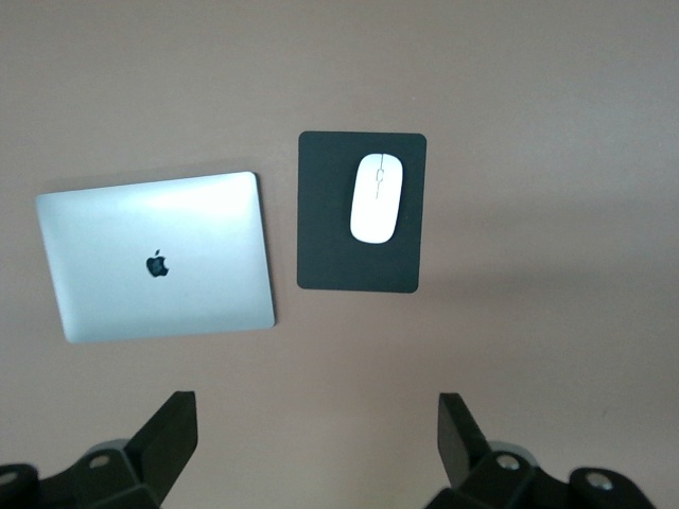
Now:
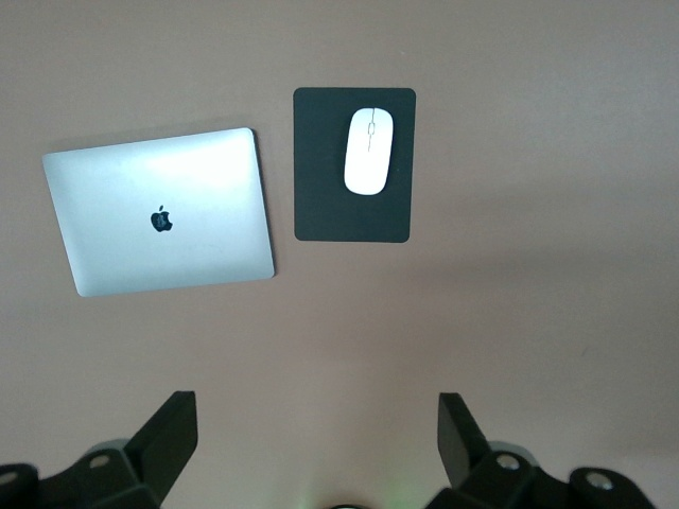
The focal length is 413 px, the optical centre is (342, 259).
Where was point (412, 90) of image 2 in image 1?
[422, 136]
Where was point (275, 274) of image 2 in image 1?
[275, 323]
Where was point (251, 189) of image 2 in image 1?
[253, 235]
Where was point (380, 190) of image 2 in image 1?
[388, 238]
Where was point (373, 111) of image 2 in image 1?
[382, 157]
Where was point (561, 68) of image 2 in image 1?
[578, 116]
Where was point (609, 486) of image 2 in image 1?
on the gripper
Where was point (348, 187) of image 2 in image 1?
[354, 234]
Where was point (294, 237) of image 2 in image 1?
[296, 285]
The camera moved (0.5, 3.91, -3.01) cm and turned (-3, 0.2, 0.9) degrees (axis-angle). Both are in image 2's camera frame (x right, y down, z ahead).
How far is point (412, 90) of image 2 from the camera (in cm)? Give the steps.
In image 1: (422, 136)
Lens distortion: small
Without the rotation = (422, 136) rotated by (3, -0.2, -0.9) degrees = (420, 111)
Disparity in y = 111 - 90 = 21 px
Pixels from centre = 111 - 259 = -148 px
Depth = (focal length * move down - pixels from centre * move ahead) / disparity = (413 * 3.91 - (-148) * (-3.01)) / 21 = (1614.83 - 445.48) / 21 = 1169.35 / 21 = 55.7 cm
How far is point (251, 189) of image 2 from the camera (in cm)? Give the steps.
In image 1: (253, 235)
Lens distortion: small
Without the rotation = (253, 235) rotated by (3, -0.2, -0.9) degrees = (251, 215)
Disparity in y = 215 - 189 = 26 px
Pixels from centre = 215 - 259 = -44 px
Depth = (focal length * move down - pixels from centre * move ahead) / disparity = (413 * 3.91 - (-44) * (-3.01)) / 26 = (1614.83 - 132.44) / 26 = 1482.39 / 26 = 57.0 cm
